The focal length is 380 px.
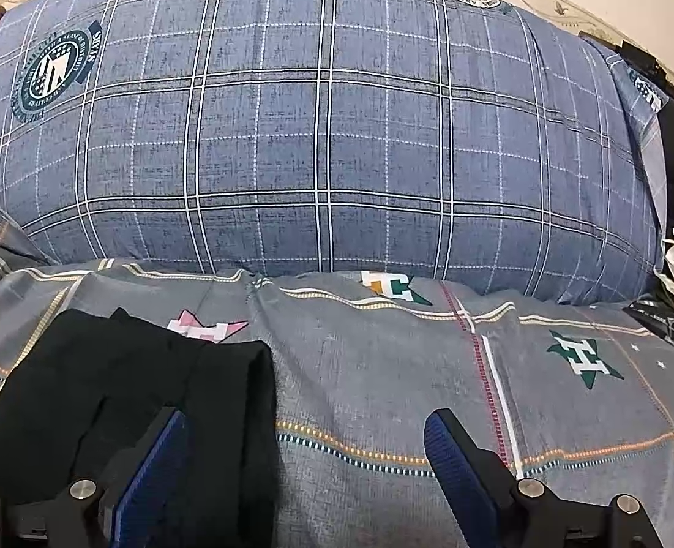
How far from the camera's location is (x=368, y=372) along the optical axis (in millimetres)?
293

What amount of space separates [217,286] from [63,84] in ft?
1.222

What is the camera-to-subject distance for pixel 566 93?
455mm

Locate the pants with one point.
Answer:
(135,428)

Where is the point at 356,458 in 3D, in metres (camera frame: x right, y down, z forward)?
(0.014, 0.115, 0.217)

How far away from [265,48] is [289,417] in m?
0.417

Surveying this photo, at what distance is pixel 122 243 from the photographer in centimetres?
43.0

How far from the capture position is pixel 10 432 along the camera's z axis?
0.459 feet

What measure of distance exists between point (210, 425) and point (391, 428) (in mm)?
126

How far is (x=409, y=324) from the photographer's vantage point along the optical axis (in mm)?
363

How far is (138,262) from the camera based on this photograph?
1.415ft

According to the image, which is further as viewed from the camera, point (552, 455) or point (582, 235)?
point (582, 235)

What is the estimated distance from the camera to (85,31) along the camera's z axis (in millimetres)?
361

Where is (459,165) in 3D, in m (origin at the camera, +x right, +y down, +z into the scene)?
(0.157, -0.140, 0.451)

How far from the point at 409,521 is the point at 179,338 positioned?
18.3cm

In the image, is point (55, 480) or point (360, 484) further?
point (360, 484)

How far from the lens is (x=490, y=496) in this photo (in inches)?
2.80

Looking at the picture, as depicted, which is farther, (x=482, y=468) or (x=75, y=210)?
(x=75, y=210)
